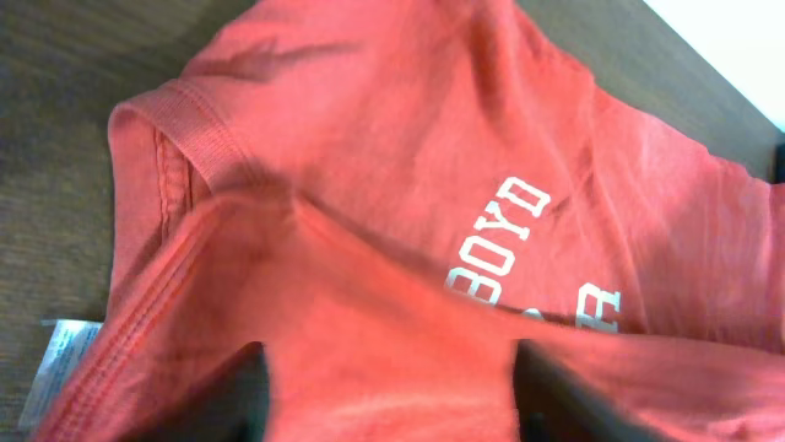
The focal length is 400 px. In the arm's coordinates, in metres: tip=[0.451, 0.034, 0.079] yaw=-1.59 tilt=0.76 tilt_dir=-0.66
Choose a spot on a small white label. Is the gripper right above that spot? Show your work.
Small white label: pixel (75, 333)
Spot straight below the gripper: (296, 324)
Error right in the image ≈ -0.075 m
Error up in the image ≈ 0.000 m
Image right, in the arm's axes = (cos(yaw), sin(yaw)) = (cos(-1.59), sin(-1.59)) = (-0.019, -1.000)
Image up, in the arm's axes = (-sin(yaw), cos(yaw)) = (1.000, -0.019)
Move = error right * image right + error up * image up = -0.075 * (-0.019, -1.000) + 0.000 * (1.000, -0.019) = (0.001, 0.075) m
Goal = tip + move = (0.451, 0.034) + (0.001, 0.075) = (0.452, 0.109) m
Distance to move = sqrt(0.001^2 + 0.075^2) = 0.075 m
Lined up (within 0.02 m)? 0.075 >= 0.02, so no
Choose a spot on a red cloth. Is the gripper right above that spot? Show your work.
Red cloth: pixel (486, 182)
Spot straight below the gripper: (296, 324)
Error right in the image ≈ 0.118 m
Error up in the image ≈ 0.076 m
Image right, in the arm's axes = (cos(yaw), sin(yaw)) = (cos(-1.59), sin(-1.59)) = (-0.019, -1.000)
Image up, in the arm's axes = (-sin(yaw), cos(yaw)) = (1.000, -0.019)
Move = error right * image right + error up * image up = 0.118 * (-0.019, -1.000) + 0.076 * (1.000, -0.019) = (0.074, -0.119) m
Goal = tip + move = (0.451, 0.034) + (0.074, -0.119) = (0.525, -0.085) m
Distance to move = sqrt(0.074^2 + (-0.119)^2) = 0.140 m
Lined up (within 0.02 m)? 0.140 >= 0.02, so no
